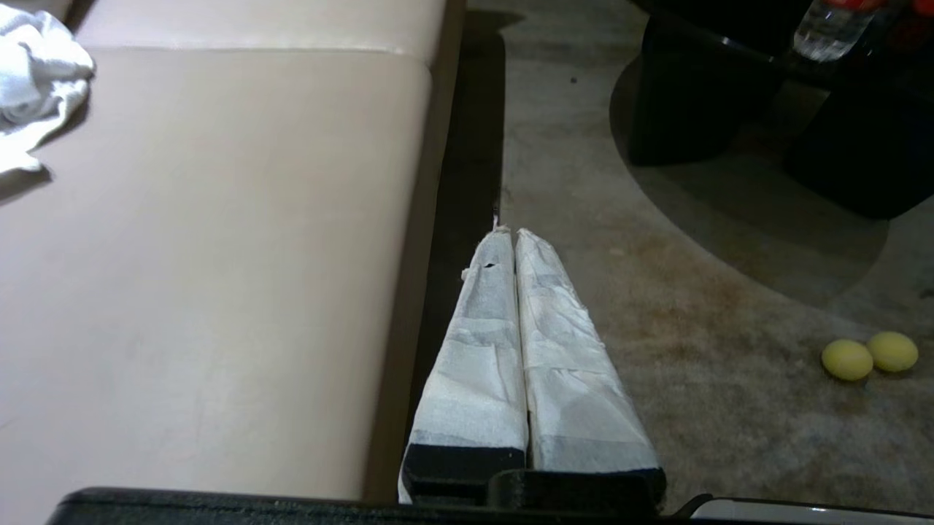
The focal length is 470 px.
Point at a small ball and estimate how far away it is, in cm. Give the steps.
Location: (893, 351)
Endpoints: (885, 332), (902, 370)
Apparent span = √((902 − 885)² + (370 − 332)²) = 42 px
True span ≈ 6.5 cm
Distance from the camera = focal length × true span ÷ apparent span = 470 × 6.5 ÷ 42 = 72.7 cm
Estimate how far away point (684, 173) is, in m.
1.099
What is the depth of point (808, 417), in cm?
76.7
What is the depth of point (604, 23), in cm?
149.6
